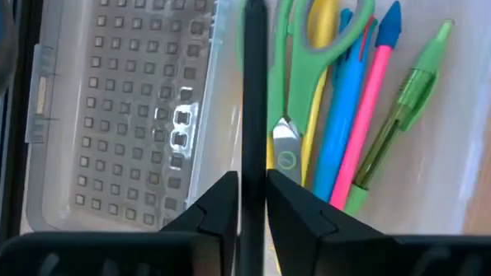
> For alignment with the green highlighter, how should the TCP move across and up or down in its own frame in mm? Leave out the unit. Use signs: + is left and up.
-84, 25
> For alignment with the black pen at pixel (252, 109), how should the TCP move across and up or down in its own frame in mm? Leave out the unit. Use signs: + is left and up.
1, 30
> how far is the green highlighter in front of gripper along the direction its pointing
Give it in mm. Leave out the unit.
41
